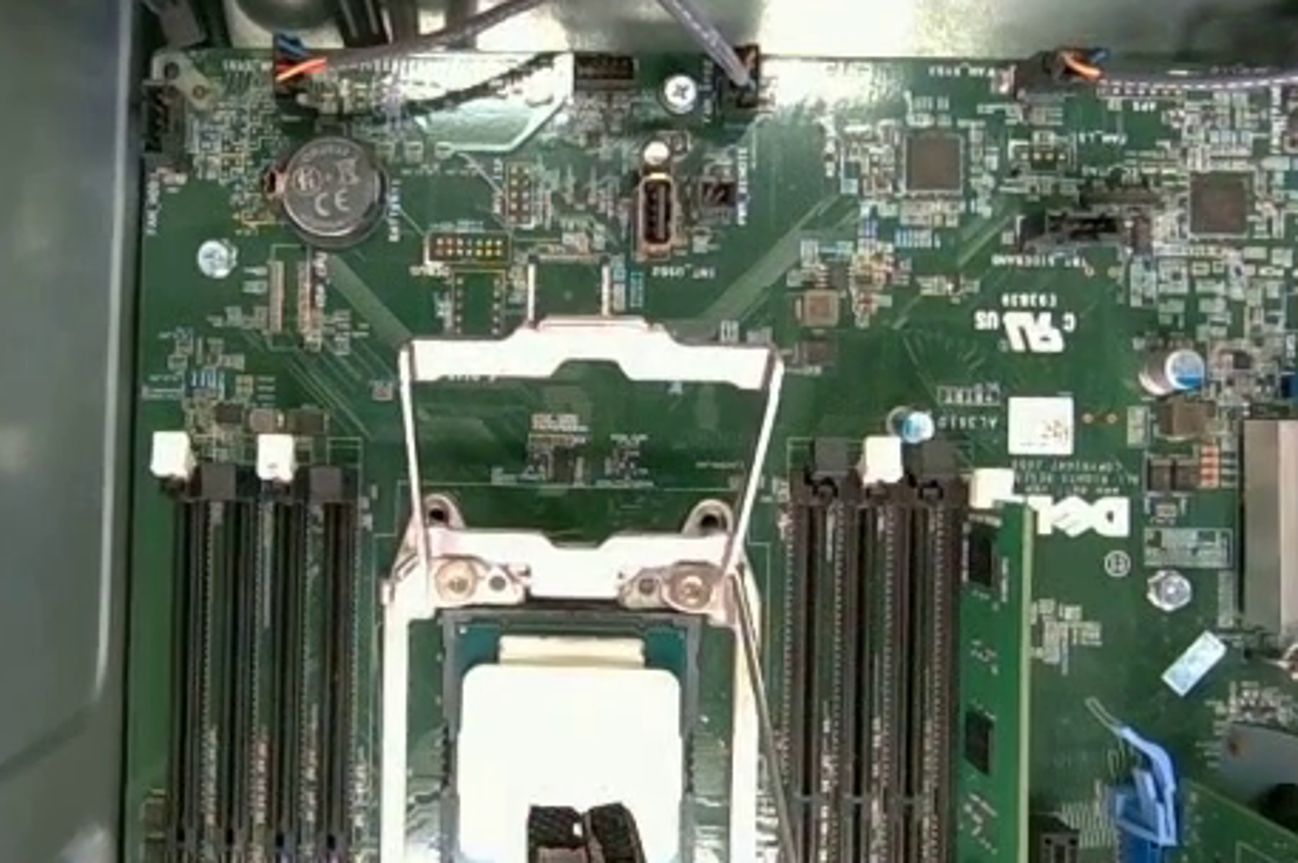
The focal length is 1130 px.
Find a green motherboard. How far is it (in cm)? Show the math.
Location: (918, 344)
Endpoints: (130, 536), (1269, 560)
Span in pixels = sqrt((1269 - 130)^2 + (560 - 536)^2) = 1139 px
Actual span: about 22.7 cm
Depth = focal length * actual span / span in pixels = 1130 * 22.7 / 1139 = 22.5 cm
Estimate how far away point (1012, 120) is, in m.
0.228
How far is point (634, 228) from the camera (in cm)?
22.7
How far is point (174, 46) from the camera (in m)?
0.233
